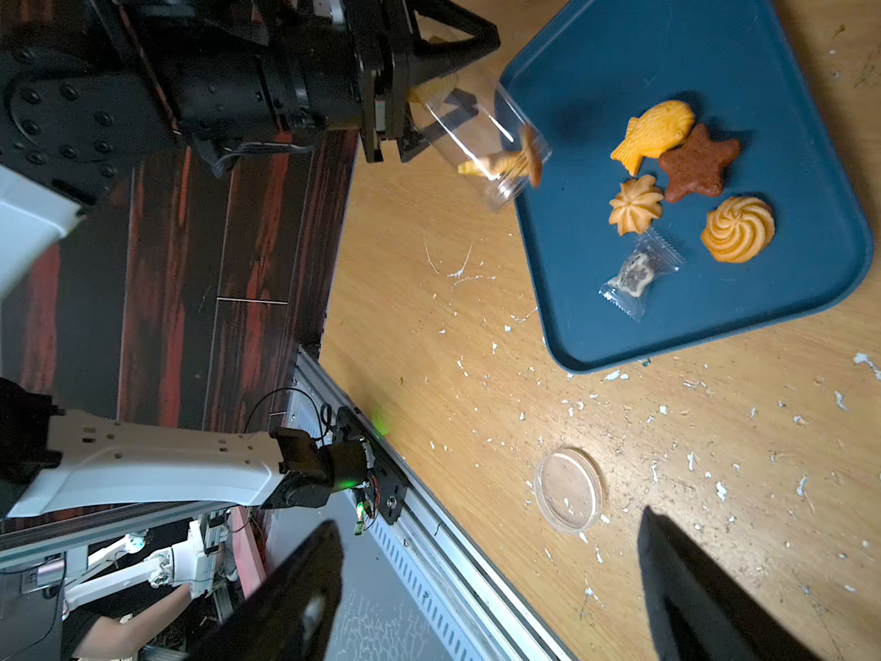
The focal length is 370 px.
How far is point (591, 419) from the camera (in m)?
0.325
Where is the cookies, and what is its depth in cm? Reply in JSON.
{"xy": [698, 166], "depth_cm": 25.5}
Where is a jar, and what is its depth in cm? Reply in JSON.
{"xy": [488, 148], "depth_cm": 27.2}
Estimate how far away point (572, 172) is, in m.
0.340
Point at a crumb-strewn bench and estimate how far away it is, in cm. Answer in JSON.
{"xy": [694, 458], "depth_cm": 27.0}
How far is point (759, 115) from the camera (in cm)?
24.7
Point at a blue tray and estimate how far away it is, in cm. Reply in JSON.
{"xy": [694, 51], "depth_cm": 27.5}
